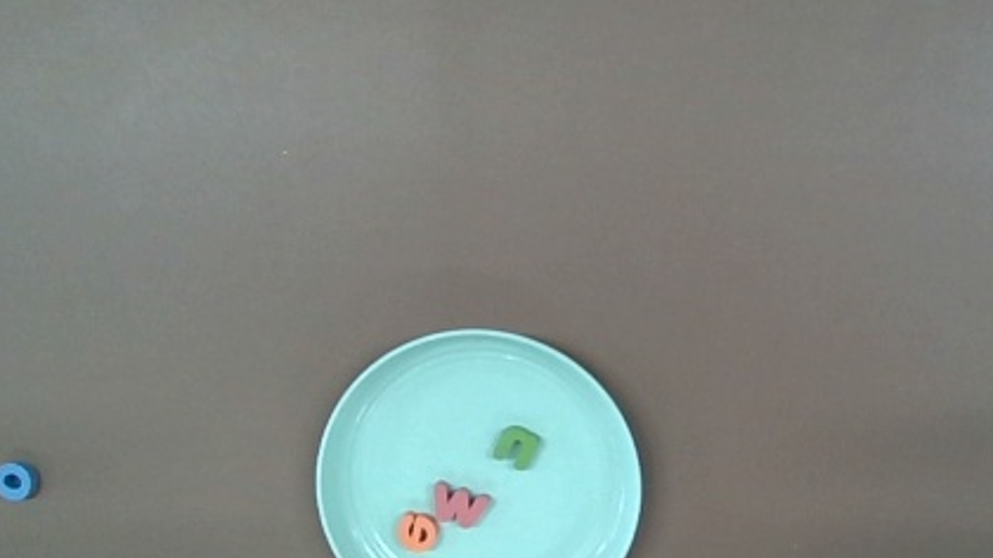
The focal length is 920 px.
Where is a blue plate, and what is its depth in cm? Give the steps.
Location: (422, 417)
Edge pixels: (317, 485), (639, 485)
Size in pixels = 639 - 317 = 322 px
Actual size ≈ 19.7 cm
Depth = focal length * actual size / size in pixels = 920 * 19.7 / 322 = 56.3 cm
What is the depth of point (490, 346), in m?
0.553
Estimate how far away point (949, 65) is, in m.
0.528
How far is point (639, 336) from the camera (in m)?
0.563
